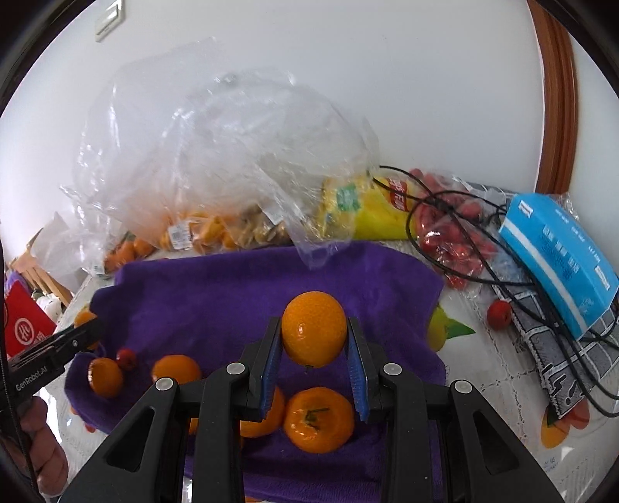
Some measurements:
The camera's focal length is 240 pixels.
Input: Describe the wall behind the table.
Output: plain and white
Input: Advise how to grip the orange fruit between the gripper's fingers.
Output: gently, without squashing it
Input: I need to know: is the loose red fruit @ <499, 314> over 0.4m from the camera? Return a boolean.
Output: false
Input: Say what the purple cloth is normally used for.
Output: drying or wiping things
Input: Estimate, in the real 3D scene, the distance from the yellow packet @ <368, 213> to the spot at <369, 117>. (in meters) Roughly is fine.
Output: 0.16m
